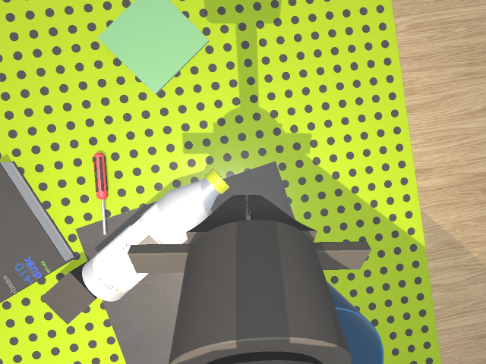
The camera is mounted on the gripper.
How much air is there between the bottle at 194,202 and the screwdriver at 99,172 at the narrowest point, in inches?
0.7 in

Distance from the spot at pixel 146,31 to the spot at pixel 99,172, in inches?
7.3 in

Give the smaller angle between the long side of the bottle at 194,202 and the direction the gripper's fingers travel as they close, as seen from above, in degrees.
41°

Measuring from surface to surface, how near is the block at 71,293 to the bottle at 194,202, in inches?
0.5 in

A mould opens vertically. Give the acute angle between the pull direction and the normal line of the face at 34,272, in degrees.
0°

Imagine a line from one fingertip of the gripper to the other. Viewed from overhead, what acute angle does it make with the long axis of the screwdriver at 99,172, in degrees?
87°

